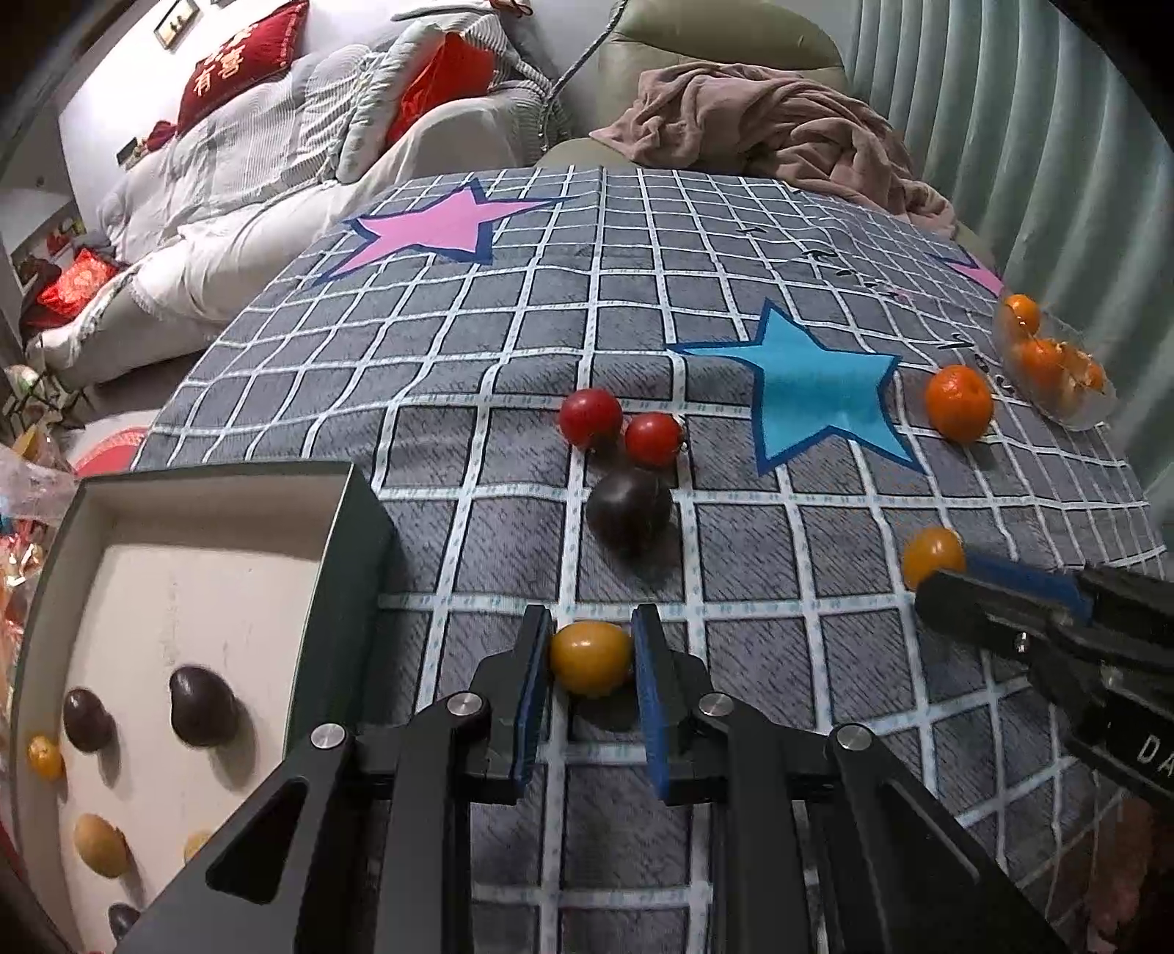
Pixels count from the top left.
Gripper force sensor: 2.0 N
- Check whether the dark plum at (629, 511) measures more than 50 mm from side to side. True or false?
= false
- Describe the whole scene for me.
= A black gripper holds a small yellow-orange fruit above a table covered with a grey checked cloth with star patterns, and another gripper is at the right. Red, dark and orange round items lie on the cloth, with an open box on the left and a clear bowl of oranges on the right. Behind the table are a covered sofa with red cushions, a green chair with a brownish-pink blanket, and a pale green curtain.
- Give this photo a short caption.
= Gripper handling small fruit on a table
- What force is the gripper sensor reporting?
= 2.0 N
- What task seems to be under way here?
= Small round items seem to be getting picked up from the table and sorted, perhaps into the open box.
